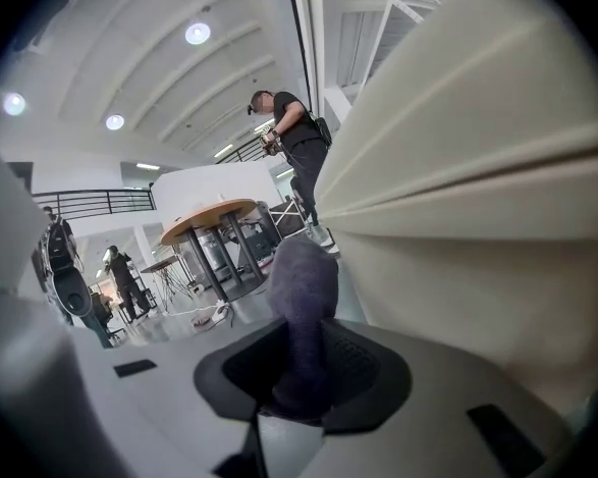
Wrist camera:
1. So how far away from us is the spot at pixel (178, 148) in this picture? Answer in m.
Roughly 5.250 m from the viewpoint.
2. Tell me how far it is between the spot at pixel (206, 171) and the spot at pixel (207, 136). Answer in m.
Around 3.893 m.
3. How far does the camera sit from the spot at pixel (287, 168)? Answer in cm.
About 527.9 cm.
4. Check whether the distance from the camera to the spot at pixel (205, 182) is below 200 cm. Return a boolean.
false
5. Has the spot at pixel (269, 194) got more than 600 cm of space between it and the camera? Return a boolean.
false
